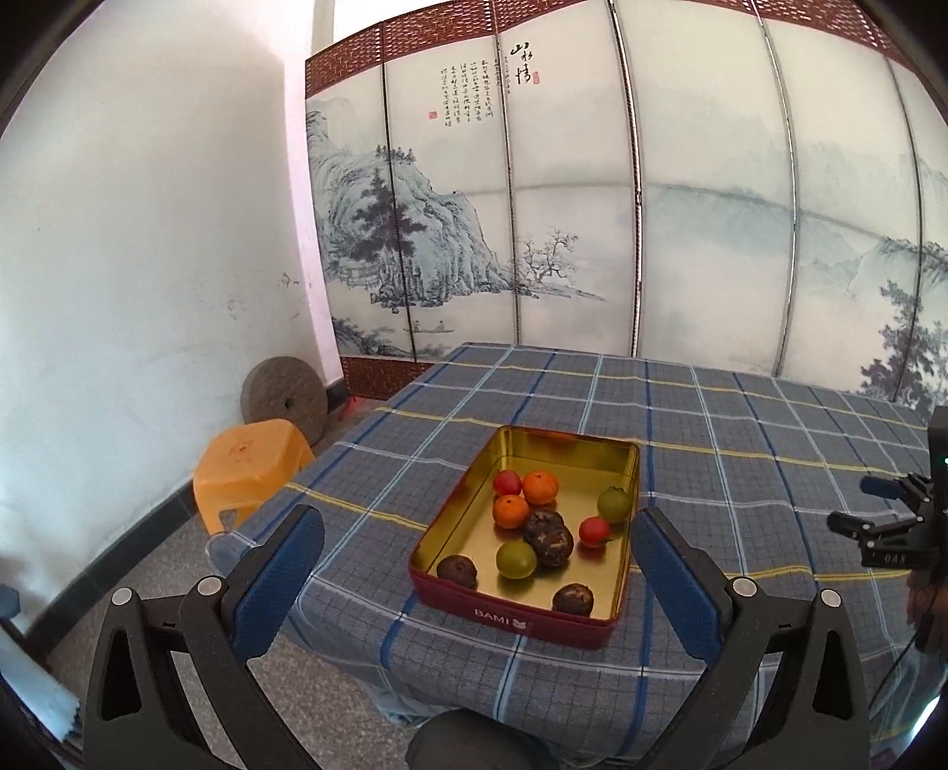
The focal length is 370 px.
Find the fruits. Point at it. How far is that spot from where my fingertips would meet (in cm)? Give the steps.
Where the fingertips would meet: at (474, 496), depth: about 13.1 cm
Fruits: at (536, 529), depth: about 33.5 cm
Ahead = object depth - fingertip depth = 33.5 - 13.1 = 20.4 cm
Right of the fingertips: about 5.9 cm
Down from the fingertips: about 8.9 cm
Distance = sqrt(ahead^2 + right^2 + down^2) = sqrt(20.4^2 + 5.9^2 + 8.9^2) = 23.0 cm
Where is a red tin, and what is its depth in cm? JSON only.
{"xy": [509, 616], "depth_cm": 24.3}
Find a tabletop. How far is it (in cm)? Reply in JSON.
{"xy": [740, 438], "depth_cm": 45.0}
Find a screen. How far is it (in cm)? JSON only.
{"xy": [592, 237], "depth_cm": 100.1}
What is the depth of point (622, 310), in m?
1.03
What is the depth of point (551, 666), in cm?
22.4
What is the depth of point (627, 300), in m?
1.00
